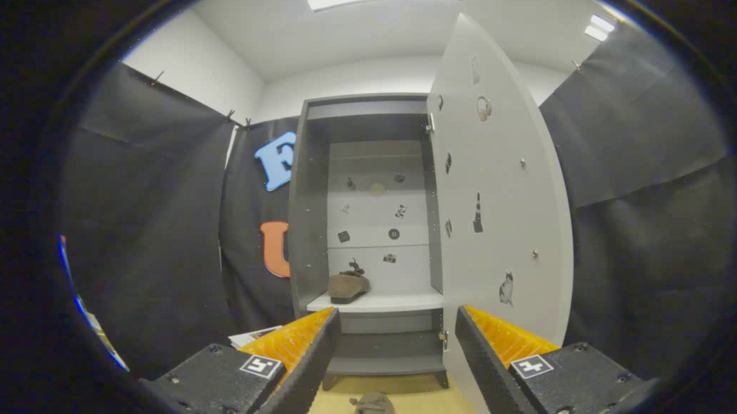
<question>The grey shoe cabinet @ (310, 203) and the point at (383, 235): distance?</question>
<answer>27.8 cm</answer>
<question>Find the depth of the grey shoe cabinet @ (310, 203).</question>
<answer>64.1 cm</answer>
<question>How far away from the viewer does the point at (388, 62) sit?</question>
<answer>149.3 cm</answer>
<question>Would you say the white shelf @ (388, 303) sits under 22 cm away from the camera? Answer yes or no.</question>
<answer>no</answer>
